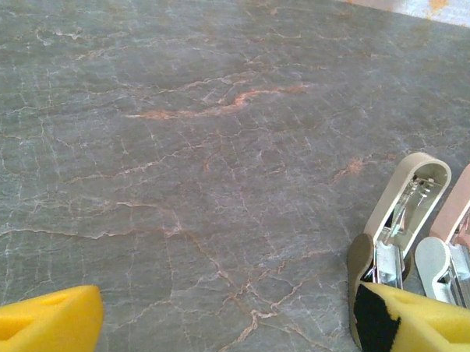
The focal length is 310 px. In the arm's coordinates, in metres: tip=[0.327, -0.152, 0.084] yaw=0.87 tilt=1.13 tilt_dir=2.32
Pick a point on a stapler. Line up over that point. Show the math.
Stapler: pixel (455, 226)
Going straight down, the gripper lands at: (193, 347)
Error right in the image: about 0.150 m
Error up in the image: about 0.065 m
Image right, in the arm's axes = (cos(yaw), sin(yaw)) = (cos(0.87), sin(0.87)) = (0.645, 0.764)
Image up, in the arm's axes = (-sin(yaw), cos(yaw)) = (-0.764, 0.645)
Move = error right * image right + error up * image up = 0.150 * (0.645, 0.764) + 0.065 * (-0.764, 0.645) = (0.047, 0.157) m
Goal = tip + move = (0.327, -0.152) + (0.047, 0.157) = (0.374, 0.005) m
Distance to move = sqrt(0.047^2 + 0.157^2) = 0.164 m
Lined up before moving (within 0.02 m)? 0.164 >= 0.02, so no
